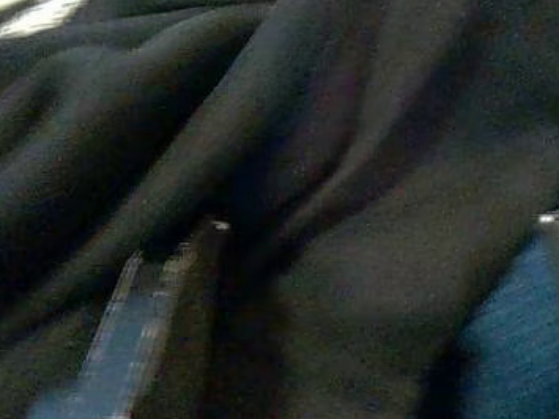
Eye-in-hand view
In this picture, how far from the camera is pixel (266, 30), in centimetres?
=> Maybe 10.4 cm.
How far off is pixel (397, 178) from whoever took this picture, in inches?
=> Its depth is about 4.4 in.
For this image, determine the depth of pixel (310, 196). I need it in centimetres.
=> Pixel (310, 196) sits about 10.8 cm away.
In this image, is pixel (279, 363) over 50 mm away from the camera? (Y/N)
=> Y.
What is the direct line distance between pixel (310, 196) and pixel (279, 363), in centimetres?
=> Close to 2.7 cm.
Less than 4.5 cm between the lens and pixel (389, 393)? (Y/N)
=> N.
